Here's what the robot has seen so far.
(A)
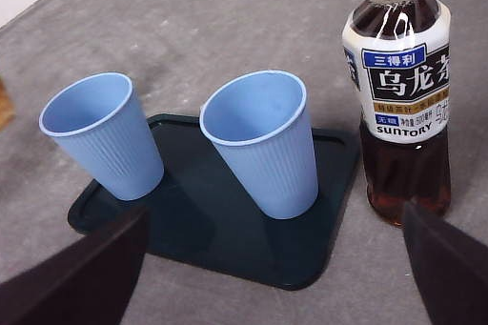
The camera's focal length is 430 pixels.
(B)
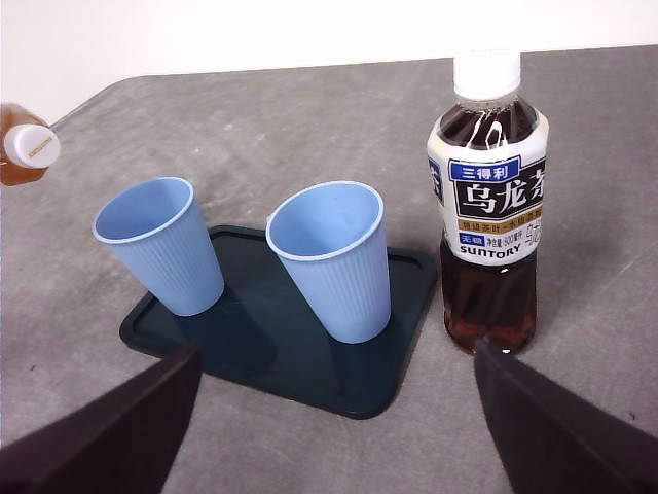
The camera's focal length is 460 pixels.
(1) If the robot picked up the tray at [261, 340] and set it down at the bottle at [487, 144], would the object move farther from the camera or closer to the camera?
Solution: closer
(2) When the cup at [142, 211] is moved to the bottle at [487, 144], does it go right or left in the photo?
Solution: right
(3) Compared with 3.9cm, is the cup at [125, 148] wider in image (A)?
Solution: yes
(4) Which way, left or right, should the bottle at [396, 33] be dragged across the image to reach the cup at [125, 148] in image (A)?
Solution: left
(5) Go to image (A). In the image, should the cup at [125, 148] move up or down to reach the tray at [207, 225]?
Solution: down
